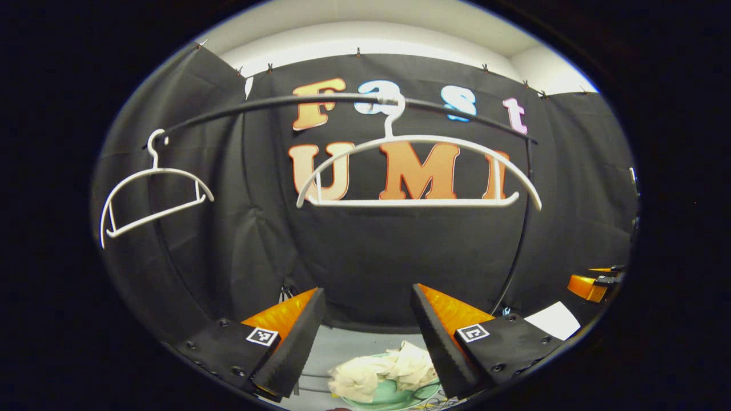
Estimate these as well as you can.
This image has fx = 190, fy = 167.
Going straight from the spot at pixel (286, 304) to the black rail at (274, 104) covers 26.9 centimeters.
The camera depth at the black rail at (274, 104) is 19.4 centimeters.
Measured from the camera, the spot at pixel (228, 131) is 66.0 centimeters away.
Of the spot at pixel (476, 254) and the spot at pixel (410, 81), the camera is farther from the spot at pixel (476, 254).
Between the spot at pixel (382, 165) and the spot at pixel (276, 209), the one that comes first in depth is the spot at pixel (382, 165).
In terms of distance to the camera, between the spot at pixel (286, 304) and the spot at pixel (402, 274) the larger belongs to the spot at pixel (402, 274).
